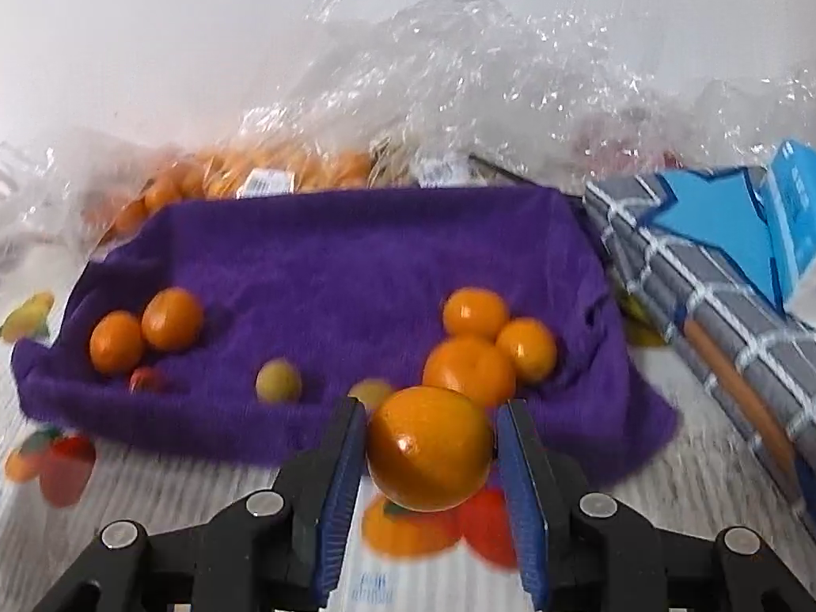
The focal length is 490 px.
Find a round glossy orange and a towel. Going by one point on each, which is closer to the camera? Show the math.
Round glossy orange: at (472, 313), depth: about 25.8 cm
Towel: at (340, 281), depth: about 32.7 cm
Compare the depths: 25.8 < 32.7
Closer to the camera: round glossy orange
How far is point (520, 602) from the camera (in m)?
0.16
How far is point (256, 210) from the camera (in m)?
0.37
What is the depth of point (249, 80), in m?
0.45
